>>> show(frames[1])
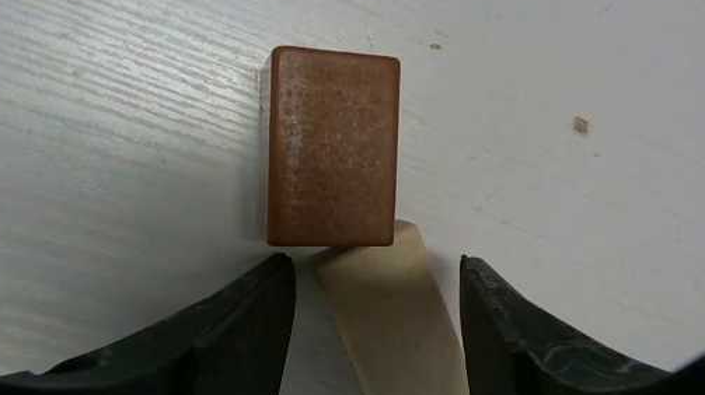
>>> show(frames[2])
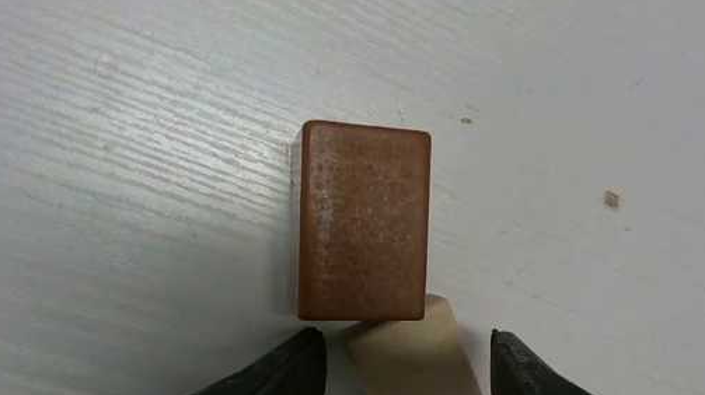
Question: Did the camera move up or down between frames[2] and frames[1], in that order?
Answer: Down

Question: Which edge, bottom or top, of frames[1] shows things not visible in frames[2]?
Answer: Bottom

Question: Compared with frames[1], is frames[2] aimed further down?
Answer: No

